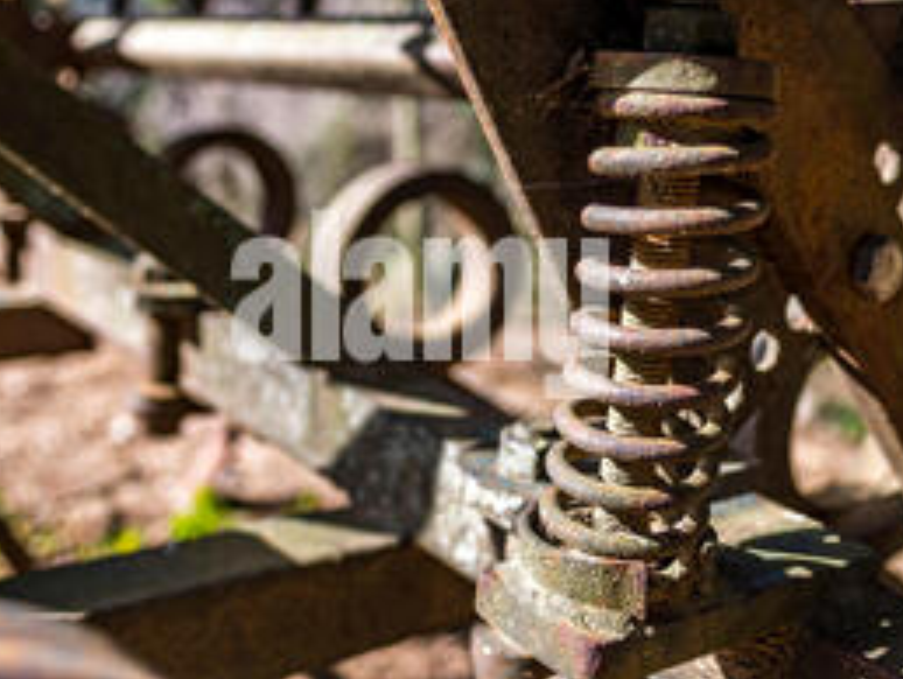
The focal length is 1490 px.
The metal loop at 260,166 has a depth from the camera of 112.0 centimetres.
The coil spring at 663,320 is at a depth of 52.4 centimetres.
Measured from the camera, point 824,71 is 56.0 centimetres away.
Between point 526,607 and the iron beam at 253,600, the more distant from the lens is the iron beam at 253,600.
Measured from the camera, point 894,642 is 55.6 centimetres away.
